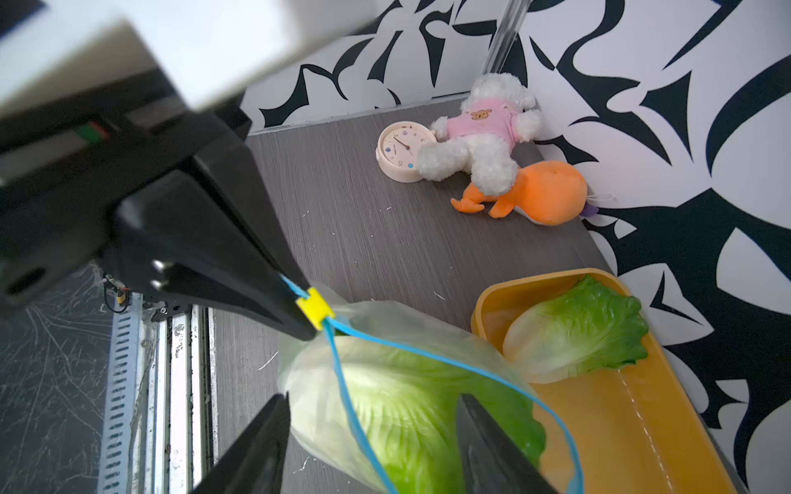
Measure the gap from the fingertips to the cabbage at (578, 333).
Close to 367 millimeters.
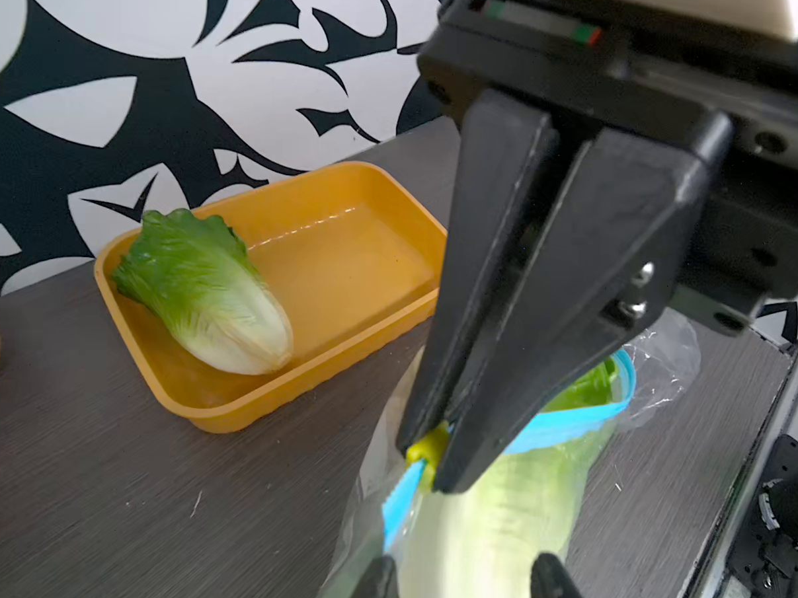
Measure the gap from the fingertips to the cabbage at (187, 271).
Close to 421 millimeters.
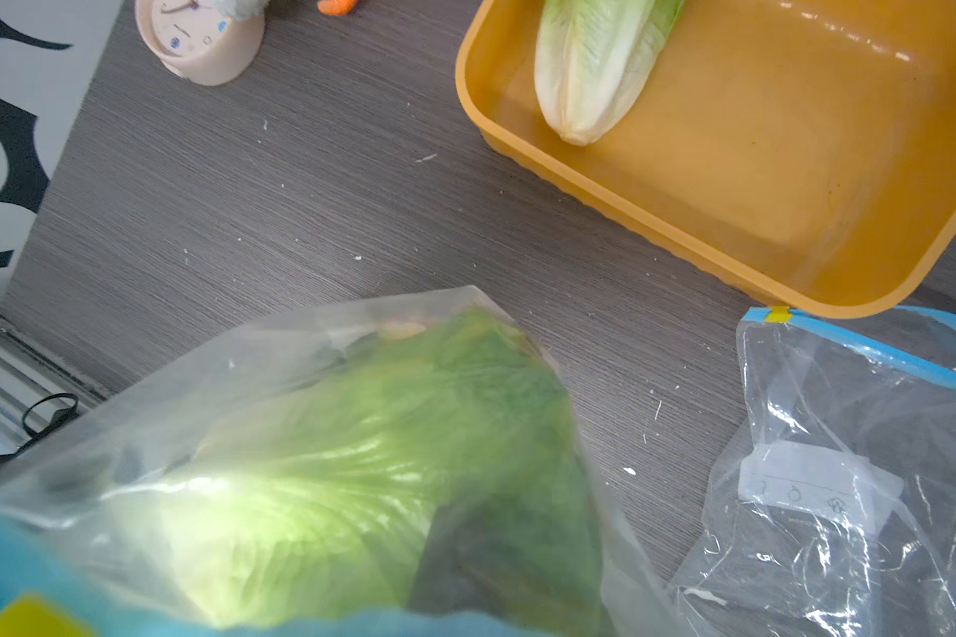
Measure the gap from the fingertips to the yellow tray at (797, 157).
Close to 380 millimeters.
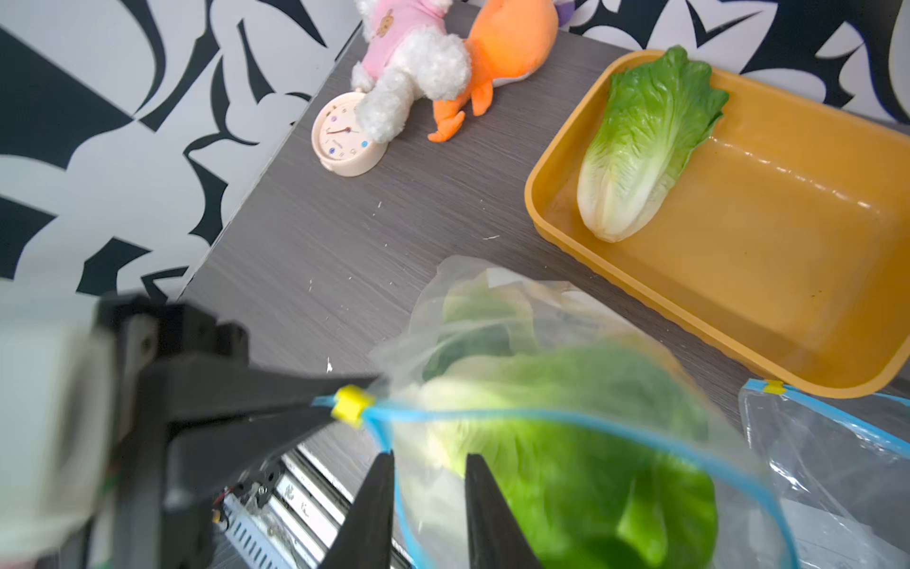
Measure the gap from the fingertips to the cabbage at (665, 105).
Close to 383 millimeters.
